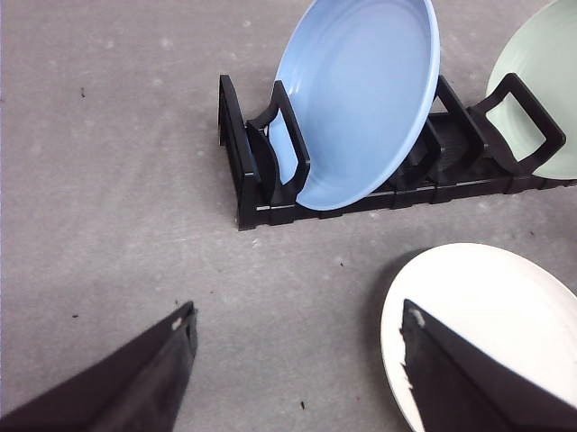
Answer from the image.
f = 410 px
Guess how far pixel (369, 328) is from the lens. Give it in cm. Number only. 34
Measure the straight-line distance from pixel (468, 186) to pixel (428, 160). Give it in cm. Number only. 7
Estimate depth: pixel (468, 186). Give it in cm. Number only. 43
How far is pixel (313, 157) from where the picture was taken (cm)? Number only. 39
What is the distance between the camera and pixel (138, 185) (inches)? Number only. 15
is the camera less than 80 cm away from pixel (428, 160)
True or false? true
